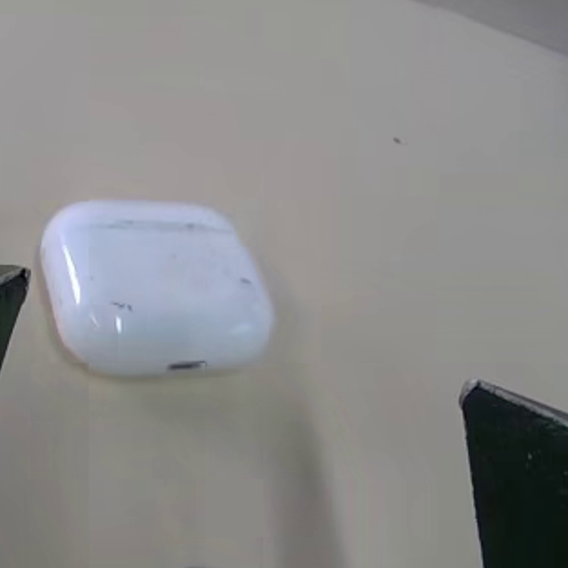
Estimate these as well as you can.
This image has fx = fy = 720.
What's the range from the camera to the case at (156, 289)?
Around 6.0 inches.

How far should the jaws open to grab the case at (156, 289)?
Around 1.9 inches.

